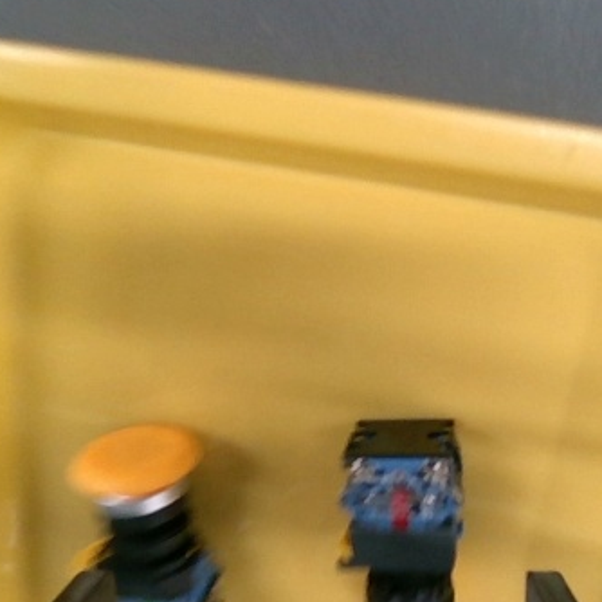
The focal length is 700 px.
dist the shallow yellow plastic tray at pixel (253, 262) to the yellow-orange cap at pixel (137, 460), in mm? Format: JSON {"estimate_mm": 74}
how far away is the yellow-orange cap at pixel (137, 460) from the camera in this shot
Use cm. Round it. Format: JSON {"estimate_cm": 22}
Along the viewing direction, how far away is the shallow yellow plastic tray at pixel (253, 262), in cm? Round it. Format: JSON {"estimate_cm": 22}
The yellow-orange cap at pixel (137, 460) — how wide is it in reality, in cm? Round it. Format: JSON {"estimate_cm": 4}
